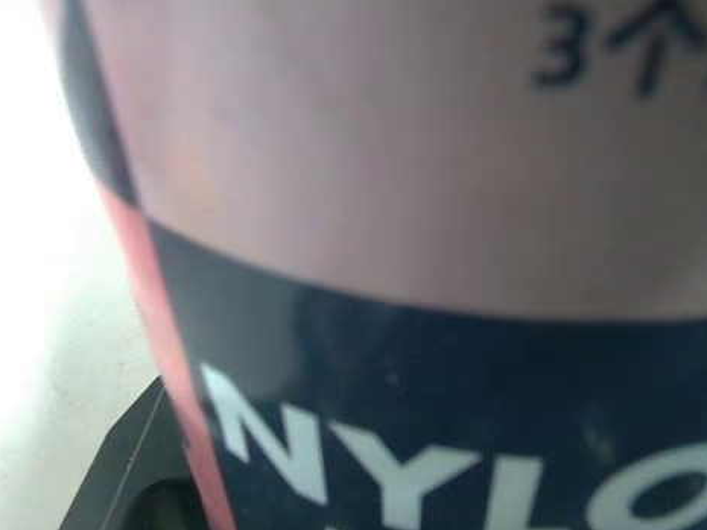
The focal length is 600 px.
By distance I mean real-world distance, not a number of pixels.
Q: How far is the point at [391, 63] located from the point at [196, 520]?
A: 5 cm.
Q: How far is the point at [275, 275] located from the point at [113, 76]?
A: 2 cm.
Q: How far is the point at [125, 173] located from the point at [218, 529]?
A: 4 cm.
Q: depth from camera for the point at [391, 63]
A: 3 cm.
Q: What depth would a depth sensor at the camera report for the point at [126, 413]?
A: 7 cm.
